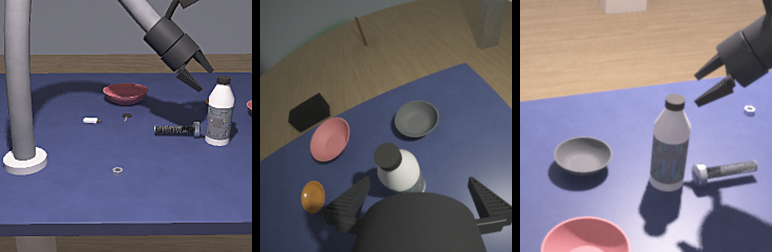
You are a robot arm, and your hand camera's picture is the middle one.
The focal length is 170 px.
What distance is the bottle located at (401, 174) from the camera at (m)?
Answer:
approximately 0.189m
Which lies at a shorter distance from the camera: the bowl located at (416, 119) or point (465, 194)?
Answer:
point (465, 194)
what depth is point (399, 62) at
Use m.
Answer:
approximately 1.943m
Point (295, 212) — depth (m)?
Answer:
approximately 0.344m
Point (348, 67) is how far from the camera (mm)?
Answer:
approximately 2216mm
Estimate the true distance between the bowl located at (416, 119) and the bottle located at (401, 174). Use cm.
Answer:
approximately 21.1cm
